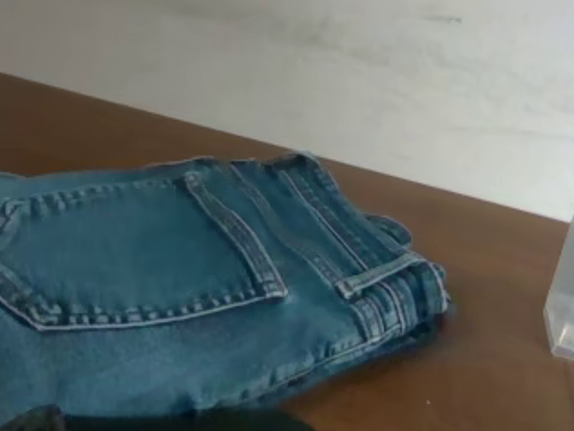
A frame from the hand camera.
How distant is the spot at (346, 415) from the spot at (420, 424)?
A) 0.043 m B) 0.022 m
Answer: A
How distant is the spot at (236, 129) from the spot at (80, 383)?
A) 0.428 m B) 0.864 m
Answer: A
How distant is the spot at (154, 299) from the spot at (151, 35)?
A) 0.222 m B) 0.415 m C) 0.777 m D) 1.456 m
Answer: B
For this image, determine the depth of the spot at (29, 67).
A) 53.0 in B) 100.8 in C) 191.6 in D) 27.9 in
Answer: D
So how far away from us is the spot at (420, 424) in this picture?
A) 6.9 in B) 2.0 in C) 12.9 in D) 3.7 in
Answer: C
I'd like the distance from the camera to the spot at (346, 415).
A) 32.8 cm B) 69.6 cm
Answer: A
